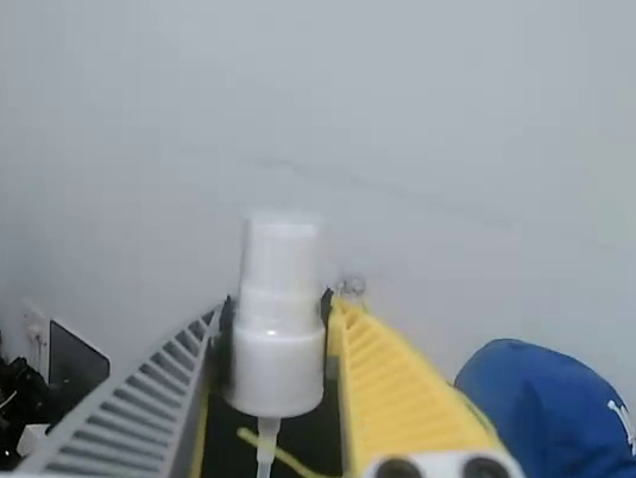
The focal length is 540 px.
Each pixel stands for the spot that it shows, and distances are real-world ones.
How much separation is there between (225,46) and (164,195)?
298 millimetres

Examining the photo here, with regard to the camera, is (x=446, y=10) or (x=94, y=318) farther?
(x=94, y=318)

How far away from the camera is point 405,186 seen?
2.236ft

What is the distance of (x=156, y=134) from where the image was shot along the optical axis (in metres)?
0.936

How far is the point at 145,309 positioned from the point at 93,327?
0.679 ft

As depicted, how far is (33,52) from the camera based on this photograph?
1.102m

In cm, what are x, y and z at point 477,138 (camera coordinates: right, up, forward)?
(17.8, 11.3, 61.0)

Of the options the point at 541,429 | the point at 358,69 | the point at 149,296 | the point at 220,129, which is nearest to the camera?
the point at 541,429

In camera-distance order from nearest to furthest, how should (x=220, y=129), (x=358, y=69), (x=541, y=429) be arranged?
(x=541, y=429), (x=358, y=69), (x=220, y=129)

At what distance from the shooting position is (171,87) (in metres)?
0.886

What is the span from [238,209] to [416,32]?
1.290 feet

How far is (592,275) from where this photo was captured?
0.582 metres

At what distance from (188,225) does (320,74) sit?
0.380 meters

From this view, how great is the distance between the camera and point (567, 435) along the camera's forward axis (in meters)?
0.527

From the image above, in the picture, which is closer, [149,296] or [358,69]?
[358,69]

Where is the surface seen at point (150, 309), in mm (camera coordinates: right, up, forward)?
(-329, -139, 1059)

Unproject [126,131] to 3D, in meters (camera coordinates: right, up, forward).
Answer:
(-0.353, 0.199, 0.982)

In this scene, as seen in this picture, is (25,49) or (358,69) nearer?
(358,69)

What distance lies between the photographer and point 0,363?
1.494 m

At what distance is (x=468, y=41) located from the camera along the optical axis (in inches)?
23.09

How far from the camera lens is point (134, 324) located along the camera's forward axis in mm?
1098

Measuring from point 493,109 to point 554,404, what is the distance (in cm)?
30.5

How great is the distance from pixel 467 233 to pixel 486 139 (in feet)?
0.372
